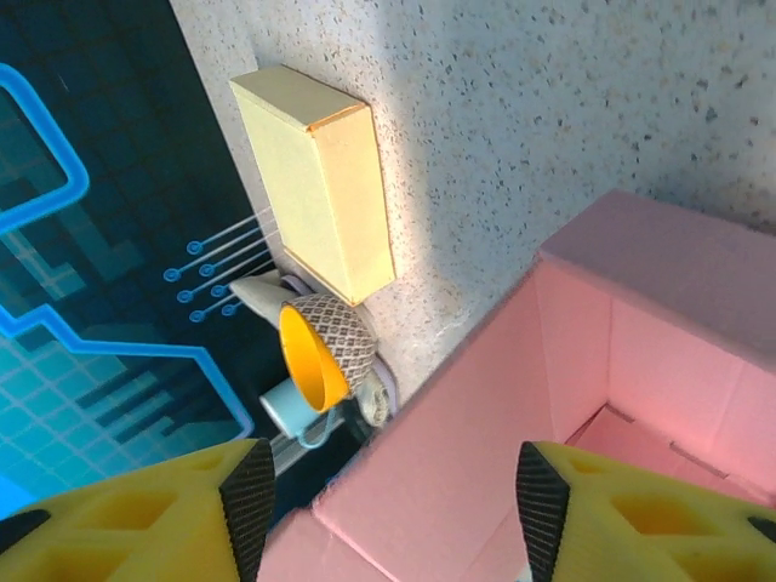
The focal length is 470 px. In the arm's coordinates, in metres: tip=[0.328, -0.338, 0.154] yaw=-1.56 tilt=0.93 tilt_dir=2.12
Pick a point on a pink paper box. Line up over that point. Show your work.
Pink paper box: pixel (628, 352)
Going straight down, the gripper lands at: (730, 170)
Offset right in the picture ≈ 0.007 m (measured in the arm's xy plane; from this camera angle, the point appears left of the landing spot)
Offset up in the picture ≈ -0.095 m
Picture right, in the arm's axes = (cos(yaw), sin(yaw)) = (cos(-1.56), sin(-1.56)) = (0.011, -1.000)
Picture up, in the arm's axes = (-sin(yaw), cos(yaw)) = (1.000, 0.011)
Move = offset right × picture right + offset up × picture up = 0.007 × (0.011, -1.000) + (-0.095) × (1.000, 0.011) = (-0.095, -0.008) m
Target = tip + move = (0.328, -0.338) + (-0.095, -0.008) = (0.233, -0.346) m
Distance to move = √((-0.095)² + (-0.008)²) = 0.095 m
Lined up to begin with (within 0.02 m)? 0.095 ≥ 0.02, so no
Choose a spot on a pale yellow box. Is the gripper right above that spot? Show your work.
Pale yellow box: pixel (311, 132)
Going straight down, the gripper lands at: (730, 170)
Offset right in the picture ≈ -0.188 m
Offset up in the picture ≈ -0.058 m (measured in the arm's xy plane; from this camera angle, the point appears above the landing spot)
Picture right, in the arm's axes = (cos(yaw), sin(yaw)) = (cos(-1.56), sin(-1.56)) = (0.011, -1.000)
Picture up, in the arm's axes = (-sin(yaw), cos(yaw)) = (1.000, 0.011)
Move = offset right × picture right + offset up × picture up = -0.188 × (0.011, -1.000) + (-0.058) × (1.000, 0.011) = (-0.060, 0.187) m
Target = tip + move = (0.328, -0.338) + (-0.060, 0.187) = (0.268, -0.151) m
Distance to move = √((-0.060)² + 0.187²) = 0.196 m
Lined up (within 0.02 m)? 0.196 ≥ 0.02, so no
